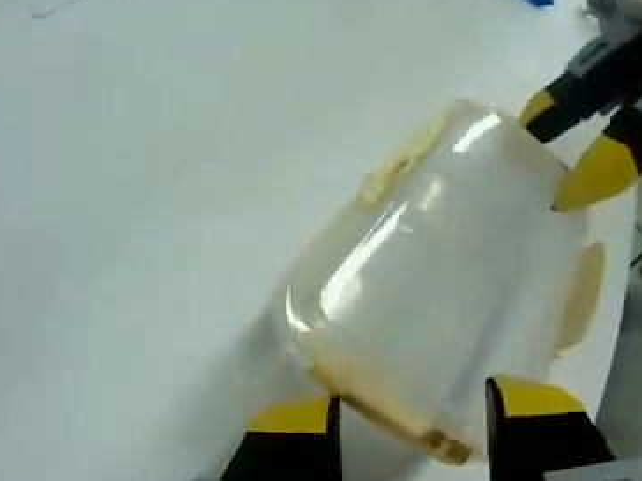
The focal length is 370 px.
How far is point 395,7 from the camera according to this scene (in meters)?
0.354

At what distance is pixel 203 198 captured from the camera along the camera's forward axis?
205 millimetres

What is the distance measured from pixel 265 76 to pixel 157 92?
81mm

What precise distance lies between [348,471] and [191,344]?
0.318ft

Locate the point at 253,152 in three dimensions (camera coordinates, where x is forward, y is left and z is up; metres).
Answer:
(0.226, 0.044, 0.053)

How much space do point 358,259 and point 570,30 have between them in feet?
2.474

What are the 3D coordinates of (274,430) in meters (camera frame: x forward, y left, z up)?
(0.087, 0.014, -0.049)

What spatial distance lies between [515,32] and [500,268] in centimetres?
46.7

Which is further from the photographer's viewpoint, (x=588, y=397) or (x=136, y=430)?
(x=588, y=397)

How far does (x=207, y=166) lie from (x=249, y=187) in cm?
3.0

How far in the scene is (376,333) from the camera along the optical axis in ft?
0.400

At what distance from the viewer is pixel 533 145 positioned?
0.578ft

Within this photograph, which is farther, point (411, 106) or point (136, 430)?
point (411, 106)

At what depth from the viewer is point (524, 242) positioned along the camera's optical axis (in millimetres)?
150

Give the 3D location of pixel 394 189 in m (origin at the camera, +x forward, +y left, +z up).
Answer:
(0.145, -0.029, 0.020)

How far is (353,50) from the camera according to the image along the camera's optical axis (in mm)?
296

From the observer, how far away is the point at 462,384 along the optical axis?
12.0cm

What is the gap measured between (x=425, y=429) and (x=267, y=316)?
10.1 cm

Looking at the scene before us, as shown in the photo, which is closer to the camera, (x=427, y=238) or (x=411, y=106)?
(x=427, y=238)

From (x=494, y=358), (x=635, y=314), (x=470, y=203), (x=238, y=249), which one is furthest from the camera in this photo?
(x=635, y=314)

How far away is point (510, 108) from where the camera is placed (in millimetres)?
324

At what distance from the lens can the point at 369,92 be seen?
27.6 centimetres

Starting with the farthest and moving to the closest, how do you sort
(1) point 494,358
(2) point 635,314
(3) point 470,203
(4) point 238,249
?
1. (2) point 635,314
2. (4) point 238,249
3. (3) point 470,203
4. (1) point 494,358
